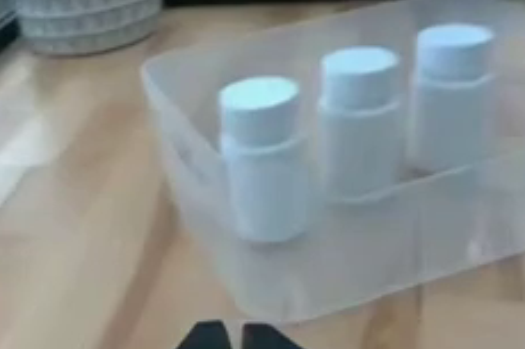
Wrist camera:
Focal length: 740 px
Operator: Someone named the side of the white cap near 453,46 that the bottle near 261,142 is on and got it right. Which side did they name, left or right?
Robot: left
Operator: Suppose two copies of the white cap near 453,46 slid sideways at the same speed in opposite directions. Which way, right or left, is the one that exits the photo last going?
Robot: left
